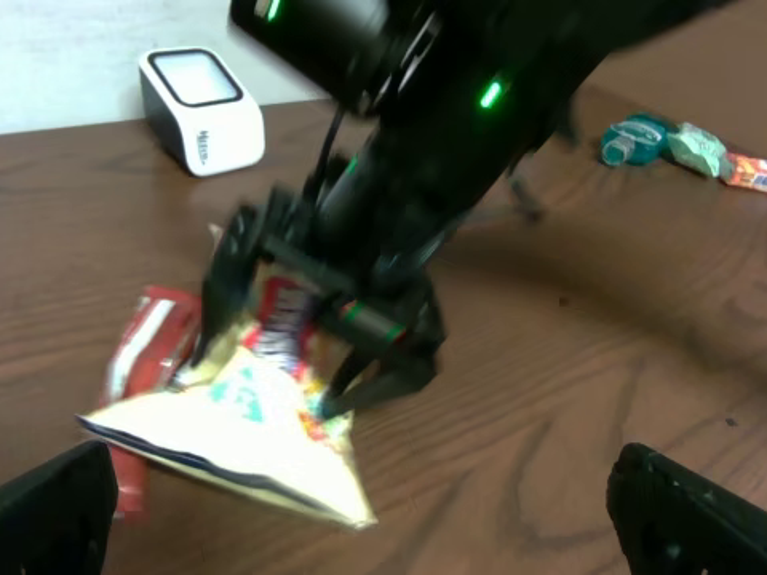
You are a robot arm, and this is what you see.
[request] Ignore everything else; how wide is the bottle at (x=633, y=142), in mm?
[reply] 83 millimeters
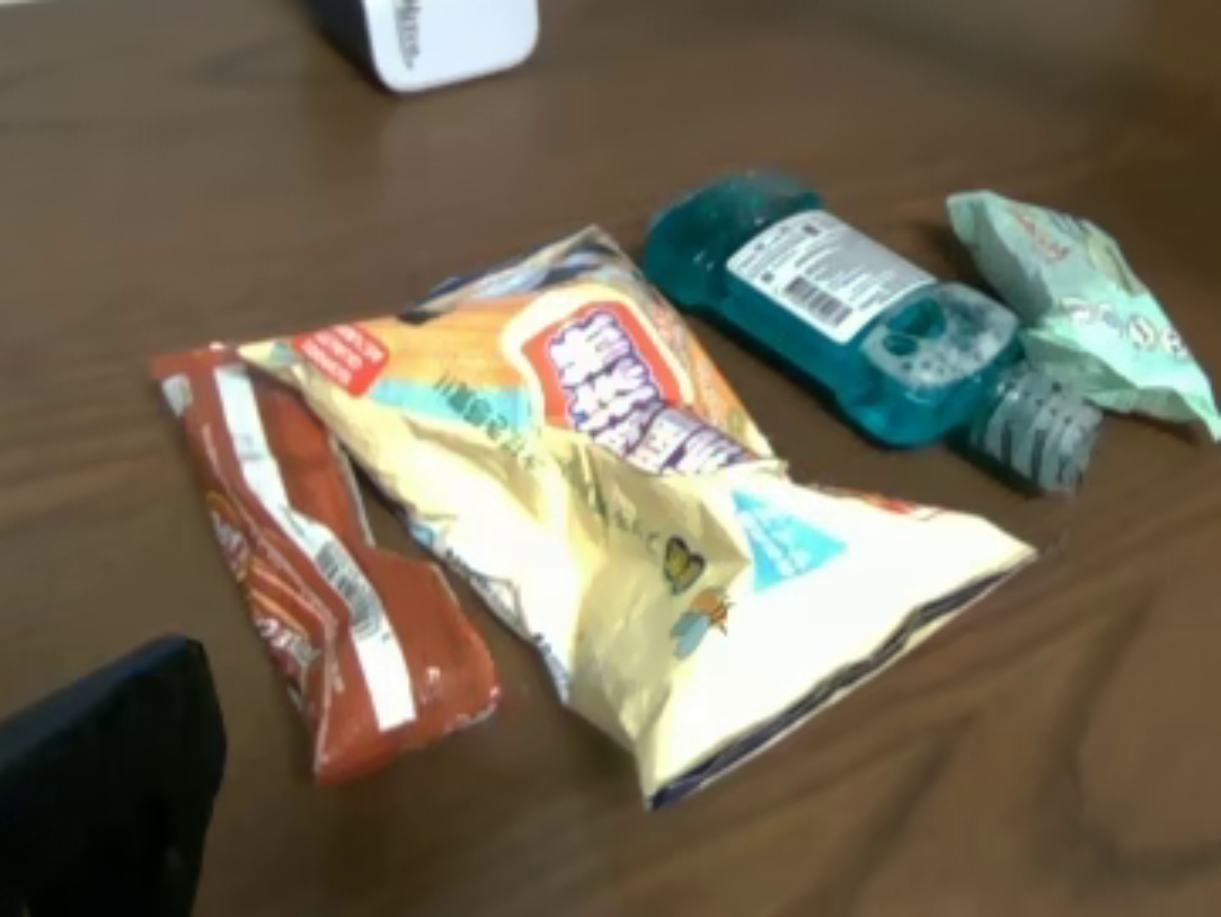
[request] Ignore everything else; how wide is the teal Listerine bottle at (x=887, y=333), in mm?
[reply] 56 millimeters
